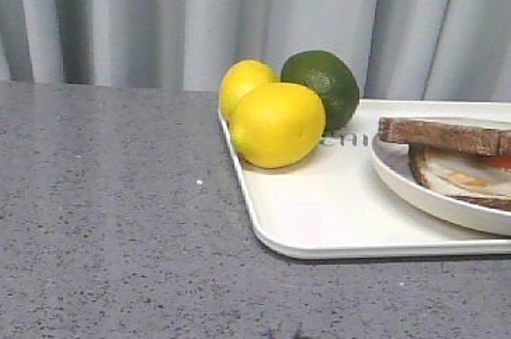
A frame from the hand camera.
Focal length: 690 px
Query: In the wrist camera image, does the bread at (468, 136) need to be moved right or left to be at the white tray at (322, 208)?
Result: left
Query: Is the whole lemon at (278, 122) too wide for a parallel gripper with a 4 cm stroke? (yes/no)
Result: yes
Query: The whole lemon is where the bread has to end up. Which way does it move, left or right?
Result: left
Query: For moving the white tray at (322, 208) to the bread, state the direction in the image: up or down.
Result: up
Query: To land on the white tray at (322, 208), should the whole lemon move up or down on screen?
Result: down
